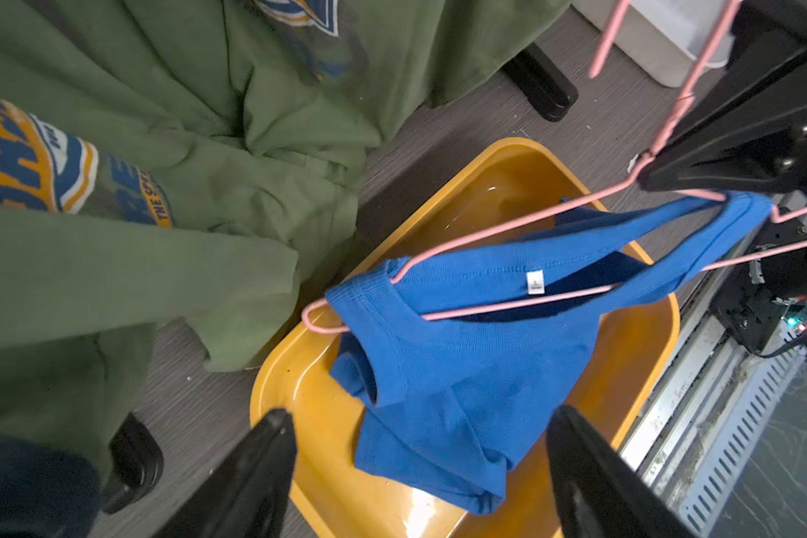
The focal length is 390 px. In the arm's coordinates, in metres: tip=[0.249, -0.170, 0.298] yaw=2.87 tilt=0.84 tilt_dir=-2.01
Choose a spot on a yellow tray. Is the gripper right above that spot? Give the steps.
Yellow tray: at (383, 525)
Going straight down, the gripper lands at: (360, 382)
Error right in the image ≈ 0.026 m
Error up in the image ≈ -0.108 m
Image right, in the arm's axes = (cos(yaw), sin(yaw)) = (cos(2.87), sin(2.87)) = (-0.963, 0.268)
Image up, in the arm's axes = (-sin(yaw), cos(yaw)) = (-0.268, -0.963)
Move = error right × image right + error up × image up = 0.026 × (-0.963, 0.268) + (-0.108) × (-0.268, -0.963) = (0.004, 0.111) m
Target = tip + move = (0.249, -0.170) + (0.004, 0.111) = (0.253, -0.059) m
Length of the move = √(0.004² + 0.111²) = 0.111 m
Lined up (within 0.02 m)? 0.111 ≥ 0.02, so no
